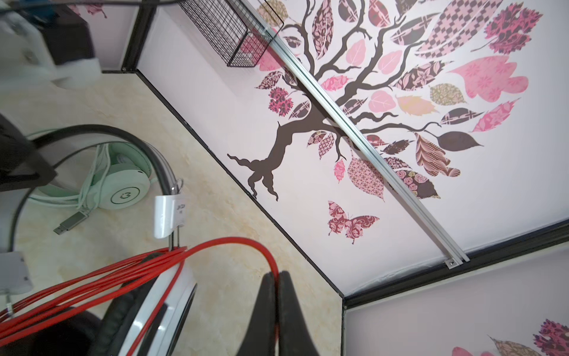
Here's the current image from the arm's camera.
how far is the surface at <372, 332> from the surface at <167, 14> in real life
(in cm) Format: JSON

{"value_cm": 119.5}

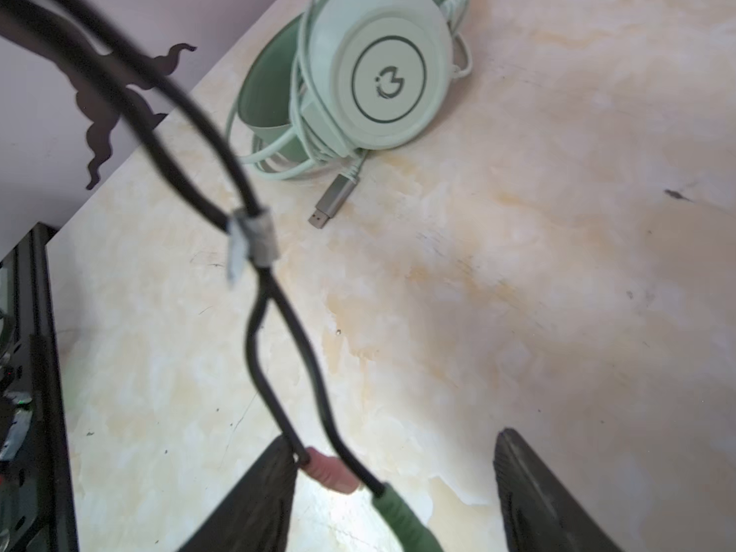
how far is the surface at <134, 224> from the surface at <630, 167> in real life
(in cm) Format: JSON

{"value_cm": 46.9}

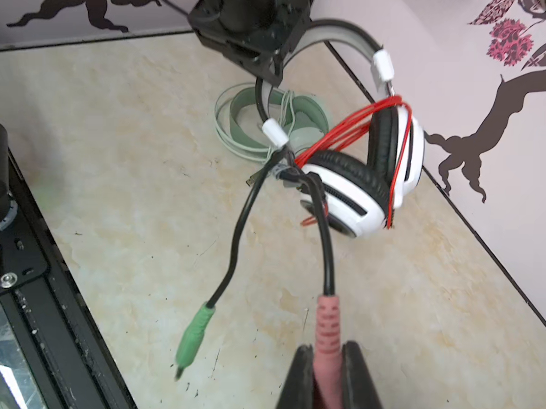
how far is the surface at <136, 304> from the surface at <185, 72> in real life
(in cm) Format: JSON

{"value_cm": 41.3}

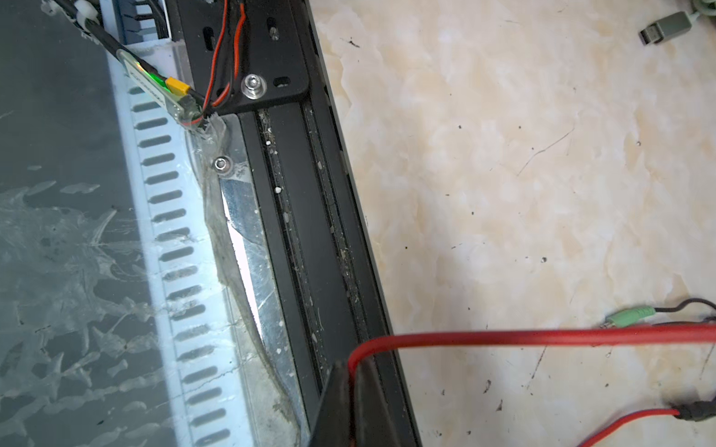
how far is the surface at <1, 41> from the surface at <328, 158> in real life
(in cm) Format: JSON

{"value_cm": 20.6}

